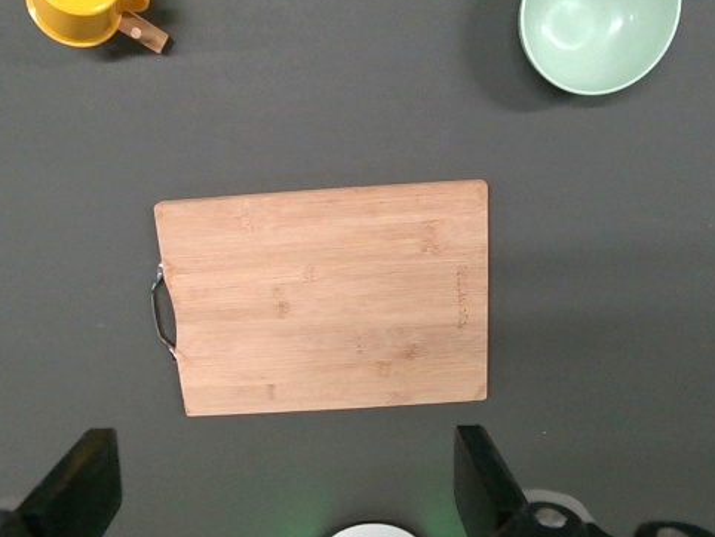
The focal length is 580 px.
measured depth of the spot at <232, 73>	54.0 cm
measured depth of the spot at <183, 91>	54.2 cm
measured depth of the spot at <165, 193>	56.9 cm
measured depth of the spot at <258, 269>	58.6 cm
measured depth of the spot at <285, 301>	59.7 cm
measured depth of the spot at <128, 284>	59.4 cm
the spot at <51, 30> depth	46.5 cm
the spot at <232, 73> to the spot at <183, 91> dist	5.1 cm
